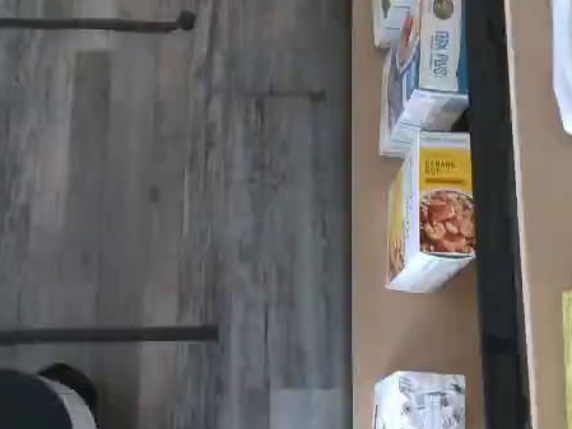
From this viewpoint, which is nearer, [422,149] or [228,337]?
[422,149]

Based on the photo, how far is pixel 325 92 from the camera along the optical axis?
43.42 inches

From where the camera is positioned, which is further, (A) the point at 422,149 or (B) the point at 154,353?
(B) the point at 154,353

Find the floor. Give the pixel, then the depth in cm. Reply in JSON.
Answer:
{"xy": [84, 161], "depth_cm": 107.8}

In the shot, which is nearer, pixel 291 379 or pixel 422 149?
pixel 422 149

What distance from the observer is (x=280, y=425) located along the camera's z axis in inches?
38.88

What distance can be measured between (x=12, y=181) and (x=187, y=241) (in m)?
0.27

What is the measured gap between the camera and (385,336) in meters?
0.94

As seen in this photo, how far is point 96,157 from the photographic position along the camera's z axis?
42.50 inches

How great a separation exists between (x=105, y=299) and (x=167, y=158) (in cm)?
21.6

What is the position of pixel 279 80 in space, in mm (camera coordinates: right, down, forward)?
(-9, -193, 1109)

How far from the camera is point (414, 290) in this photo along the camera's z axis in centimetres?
95.0

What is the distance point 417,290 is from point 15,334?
53.2 cm

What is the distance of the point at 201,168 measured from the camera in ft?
3.53

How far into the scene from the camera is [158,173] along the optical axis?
42.25 inches

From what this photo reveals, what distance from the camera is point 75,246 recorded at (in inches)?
41.24

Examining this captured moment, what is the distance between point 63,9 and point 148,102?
200mm

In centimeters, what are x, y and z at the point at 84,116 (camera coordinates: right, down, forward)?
(-29.0, -14.1, 109.5)
